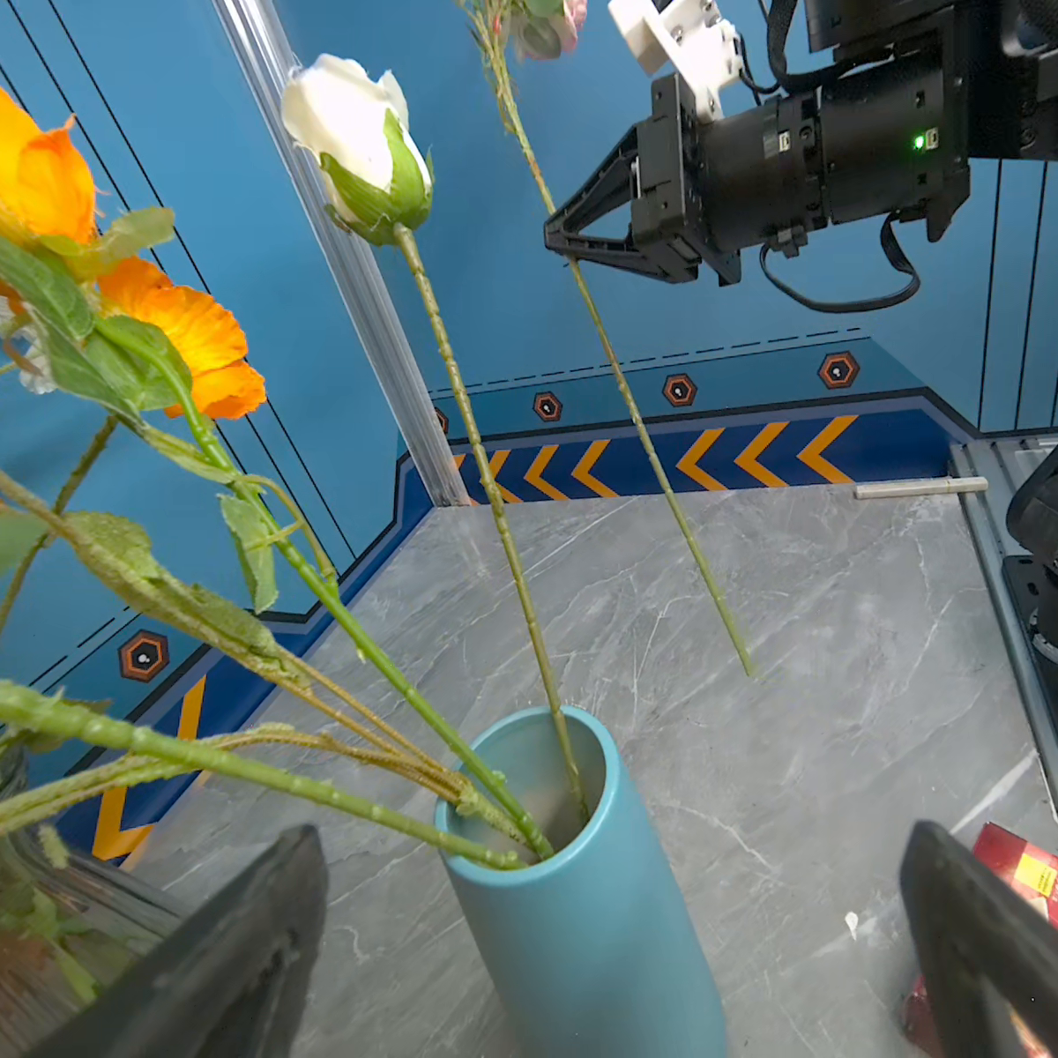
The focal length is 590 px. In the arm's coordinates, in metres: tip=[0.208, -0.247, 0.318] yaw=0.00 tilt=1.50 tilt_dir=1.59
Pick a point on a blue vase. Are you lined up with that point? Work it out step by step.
Blue vase: at (577, 897)
Going straight down, the gripper lands: below the picture
Error right in the picture ≈ -0.038 m
Error up in the picture ≈ 0.057 m
Picture right, in the arm's axes = (cos(yaw), sin(yaw)) = (cos(0.00), sin(0.00)) = (1.000, 0.000)
Picture up, in the arm's axes = (-sin(yaw), cos(yaw)) = (0.000, 1.000)
Move = error right · picture right + error up · picture up = -0.038 · (1.000, 0.000) + 0.057 · (0.000, 1.000) = (-0.038, 0.057) m
New position = tip + move = (0.208, -0.247) + (-0.038, 0.057) = (0.170, -0.190) m
Distance to move = √((-0.038)² + 0.057²) = 0.069 m
Lined up (within 0.02 m)? 0.069 ≥ 0.02, so no
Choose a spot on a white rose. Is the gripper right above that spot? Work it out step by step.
White rose: at (356, 138)
Going straight down, the gripper lands: below the picture
Error right in the picture ≈ -0.070 m
Error up in the picture ≈ 0.211 m
Picture right, in the arm's axes = (cos(yaw), sin(yaw)) = (cos(0.00), sin(0.00)) = (1.000, 0.000)
Picture up, in the arm's axes = (-sin(yaw), cos(yaw)) = (0.000, 1.000)
Move = error right · picture right + error up · picture up = -0.070 · (1.000, 0.000) + 0.211 · (0.000, 1.000) = (-0.070, 0.211) m
New position = tip + move = (0.208, -0.247) + (-0.070, 0.211) = (0.138, -0.036) m
Distance to move = √((-0.070)² + 0.211²) = 0.222 m
Lined up (within 0.02 m)? 0.222 ≥ 0.02, so no
